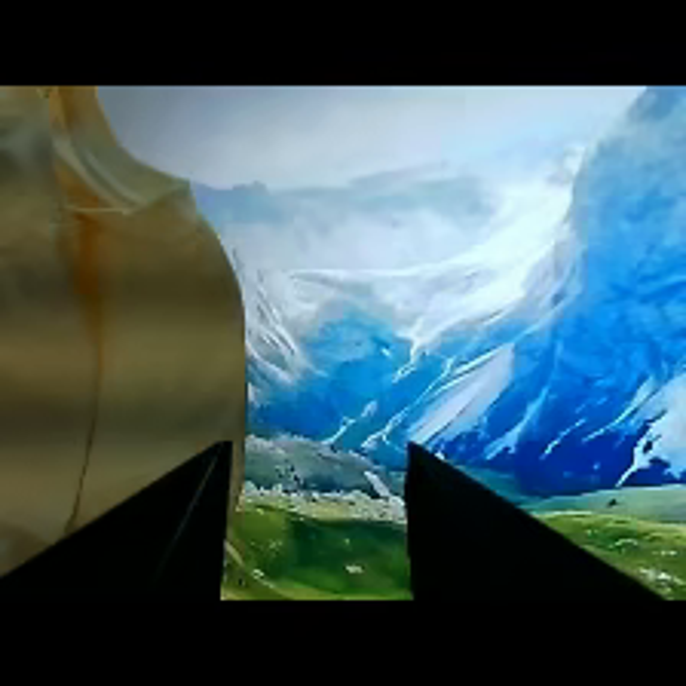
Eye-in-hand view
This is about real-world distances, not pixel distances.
Distance between the spot at pixel <540, 108> and the spot at pixel <292, 571> please
=> roughly 304 millimetres
Which is more close to camera, the spot at pixel <540, 108> or the spot at pixel <78, 454>?
=> the spot at pixel <540, 108>
How far is the spot at pixel <341, 525> from me, looking through this camera?
=> roughly 418 millimetres
What's the distance to the spot at pixel <163, 249> from the camera position?
=> roughly 474 millimetres
How far off is the spot at pixel <341, 525> from the spot at pixel <369, 271>?
=> roughly 154 millimetres
